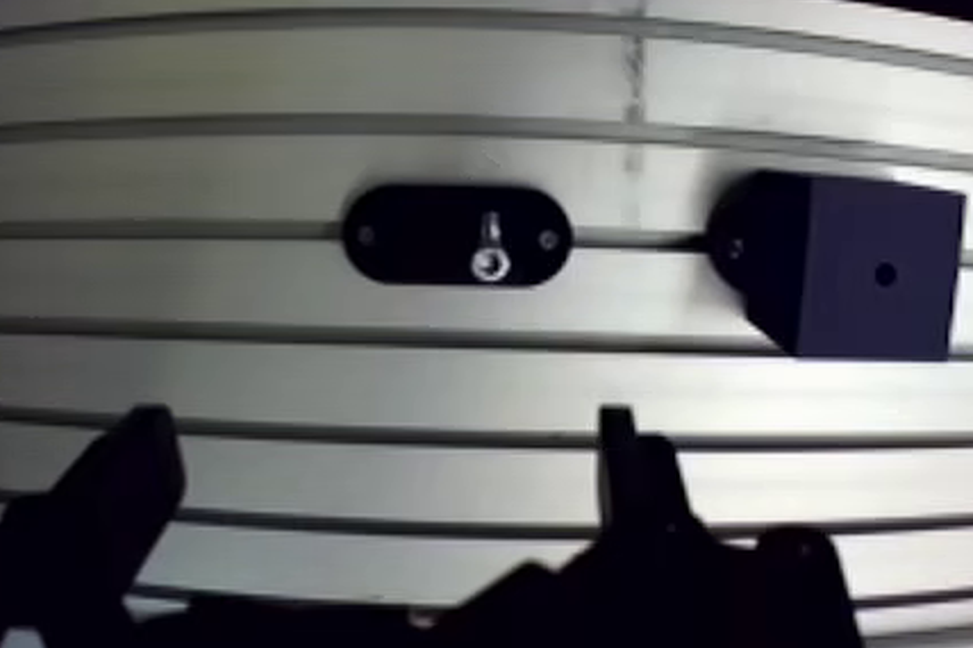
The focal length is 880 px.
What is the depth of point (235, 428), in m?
0.42
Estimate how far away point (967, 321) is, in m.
0.42
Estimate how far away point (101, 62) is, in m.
0.37
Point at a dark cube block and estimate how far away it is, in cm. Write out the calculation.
Pixel: (837, 246)
Endpoints: (824, 356), (839, 179)
Apparent size = √((839 - 824)² + (356 - 179)²) = 178 px
Physical size ≈ 7.3 cm
Depth = focal length × physical size / apparent size = 880 × 7.3 / 178 = 36.1 cm
